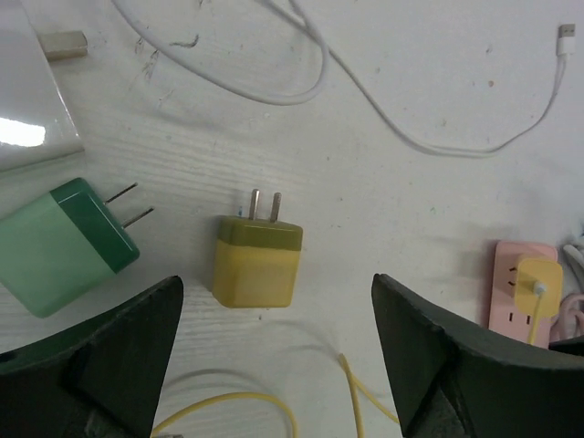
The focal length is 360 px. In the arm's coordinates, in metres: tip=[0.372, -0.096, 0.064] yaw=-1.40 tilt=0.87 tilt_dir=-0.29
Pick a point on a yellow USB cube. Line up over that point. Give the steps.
Yellow USB cube: pixel (258, 250)
Spot straight below the gripper: (250, 266)
Offset right in the picture ≈ 0.004 m
Offset up in the picture ≈ 0.007 m
Picture right, in the arm's axes = (cos(yaw), sin(yaw)) = (cos(-1.40), sin(-1.40)) = (0.170, -0.985)
Picture up, in the arm's axes = (-sin(yaw), cos(yaw)) = (0.985, 0.170)
Move = offset right * picture right + offset up * picture up = 0.004 * (0.170, -0.985) + 0.007 * (0.985, 0.170) = (0.008, -0.003) m
Target = tip + move = (0.372, -0.096) + (0.008, -0.003) = (0.380, -0.099) m
Distance to move = sqrt(0.008^2 + (-0.003)^2) = 0.009 m
Lined up to begin with (within 0.02 m)? 0.009 < 0.02, so yes
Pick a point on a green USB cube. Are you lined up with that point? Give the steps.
Green USB cube: pixel (64, 244)
Spot straight below the gripper: (250, 266)
Offset right in the picture ≈ -0.077 m
Offset up in the picture ≈ 0.016 m
Picture right, in the arm's axes = (cos(yaw), sin(yaw)) = (cos(-1.40), sin(-1.40)) = (0.170, -0.985)
Picture up, in the arm's axes = (-sin(yaw), cos(yaw)) = (0.985, 0.170)
Move = offset right * picture right + offset up * picture up = -0.077 * (0.170, -0.985) + 0.016 * (0.985, 0.170) = (0.003, 0.079) m
Target = tip + move = (0.372, -0.096) + (0.003, 0.079) = (0.375, -0.017) m
Distance to move = sqrt(0.003^2 + 0.079^2) = 0.079 m
Lined up (within 0.02 m)? 0.079 >= 0.02, so no
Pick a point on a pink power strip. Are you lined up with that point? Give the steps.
Pink power strip: pixel (507, 321)
Spot straight below the gripper: (250, 266)
Offset right in the picture ≈ 0.239 m
Offset up in the picture ≈ -0.074 m
Picture right, in the arm's axes = (cos(yaw), sin(yaw)) = (cos(-1.40), sin(-1.40)) = (0.170, -0.985)
Picture up, in the arm's axes = (-sin(yaw), cos(yaw)) = (0.985, 0.170)
Move = offset right * picture right + offset up * picture up = 0.239 * (0.170, -0.985) + (-0.074) * (0.985, 0.170) = (-0.032, -0.248) m
Target = tip + move = (0.372, -0.096) + (-0.032, -0.248) = (0.340, -0.344) m
Distance to move = sqrt((-0.032)^2 + (-0.248)^2) = 0.250 m
Lined up (within 0.02 m)? 0.250 >= 0.02, so no
